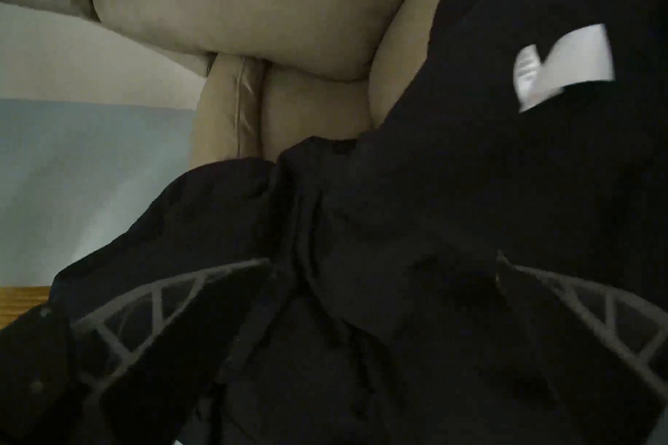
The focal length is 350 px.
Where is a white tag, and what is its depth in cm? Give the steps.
Position in the image: (580, 56)
Edge pixels: (514, 82), (610, 50)
Size in the image = sqrt((610 - 514)**2 + (82 - 50)**2) = 101 px
Physical size ~ 4.5 cm
Distance from the camera = focal length * physical size / size in the image = 350 * 4.5 / 101 = 15.6 cm
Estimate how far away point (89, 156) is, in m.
1.079
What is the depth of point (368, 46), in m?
0.441
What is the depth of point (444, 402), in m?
0.182
